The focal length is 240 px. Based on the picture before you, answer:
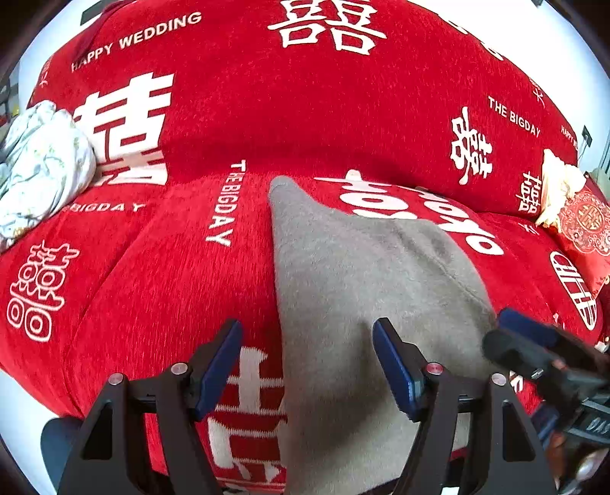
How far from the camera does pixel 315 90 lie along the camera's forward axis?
376 millimetres

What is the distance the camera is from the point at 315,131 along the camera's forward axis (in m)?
0.417

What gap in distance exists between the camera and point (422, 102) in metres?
0.398

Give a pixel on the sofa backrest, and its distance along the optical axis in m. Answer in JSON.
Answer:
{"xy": [305, 95], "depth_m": 0.380}

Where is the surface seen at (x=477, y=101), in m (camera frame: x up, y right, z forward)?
(0.430, 0.460, 0.399)

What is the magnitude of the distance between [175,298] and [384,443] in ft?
0.712

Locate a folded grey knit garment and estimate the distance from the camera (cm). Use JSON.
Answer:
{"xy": [362, 289], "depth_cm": 16.0}

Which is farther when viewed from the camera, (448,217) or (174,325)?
(448,217)

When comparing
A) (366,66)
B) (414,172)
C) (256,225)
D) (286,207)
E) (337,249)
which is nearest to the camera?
(337,249)

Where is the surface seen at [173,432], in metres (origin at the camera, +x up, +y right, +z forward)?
(-0.048, -0.037, 0.044)

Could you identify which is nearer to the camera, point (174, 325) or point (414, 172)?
point (174, 325)

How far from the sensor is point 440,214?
16.81 inches

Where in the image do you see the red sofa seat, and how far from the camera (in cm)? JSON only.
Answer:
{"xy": [160, 274], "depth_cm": 22.8}

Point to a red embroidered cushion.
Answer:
[583, 225]

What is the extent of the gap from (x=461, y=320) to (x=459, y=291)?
29 millimetres

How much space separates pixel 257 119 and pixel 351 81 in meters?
0.207

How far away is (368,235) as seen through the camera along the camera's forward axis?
0.766 feet

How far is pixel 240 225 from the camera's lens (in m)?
0.303

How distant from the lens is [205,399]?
64mm

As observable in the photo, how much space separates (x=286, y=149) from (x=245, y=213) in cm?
20.2

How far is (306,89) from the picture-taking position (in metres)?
0.375
